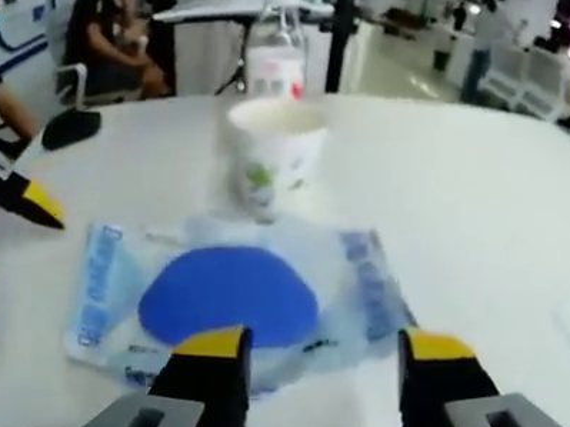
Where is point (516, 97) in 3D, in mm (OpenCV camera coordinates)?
(1829, -919, 1767)

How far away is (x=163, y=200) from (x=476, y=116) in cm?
56.6

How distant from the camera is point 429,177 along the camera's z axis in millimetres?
309

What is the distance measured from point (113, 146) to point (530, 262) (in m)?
0.476

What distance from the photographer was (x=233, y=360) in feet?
0.292

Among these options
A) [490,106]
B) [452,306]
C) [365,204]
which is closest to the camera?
[452,306]

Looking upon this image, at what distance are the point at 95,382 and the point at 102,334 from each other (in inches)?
1.23

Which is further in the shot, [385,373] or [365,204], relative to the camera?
[365,204]

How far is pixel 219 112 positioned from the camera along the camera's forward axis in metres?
0.401

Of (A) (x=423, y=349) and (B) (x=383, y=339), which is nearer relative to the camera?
(A) (x=423, y=349)

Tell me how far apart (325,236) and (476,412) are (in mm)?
171

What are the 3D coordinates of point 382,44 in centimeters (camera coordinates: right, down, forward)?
(153.7, -276.8, 422.6)

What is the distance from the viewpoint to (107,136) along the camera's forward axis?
34.4 cm

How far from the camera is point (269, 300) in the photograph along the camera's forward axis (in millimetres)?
179

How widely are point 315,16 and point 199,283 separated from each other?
0.392m

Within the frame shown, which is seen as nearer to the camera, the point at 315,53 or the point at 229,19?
the point at 229,19

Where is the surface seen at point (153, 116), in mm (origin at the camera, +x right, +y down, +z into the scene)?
(-190, -134, 386)

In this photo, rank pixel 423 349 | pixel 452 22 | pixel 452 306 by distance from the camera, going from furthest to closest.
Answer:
pixel 452 22 → pixel 452 306 → pixel 423 349

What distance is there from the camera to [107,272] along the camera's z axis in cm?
17.7

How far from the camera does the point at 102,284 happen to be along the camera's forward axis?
0.170 metres

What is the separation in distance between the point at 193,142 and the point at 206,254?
0.183 metres

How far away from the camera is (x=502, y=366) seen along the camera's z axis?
0.147 m

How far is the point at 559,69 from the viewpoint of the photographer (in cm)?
125.4
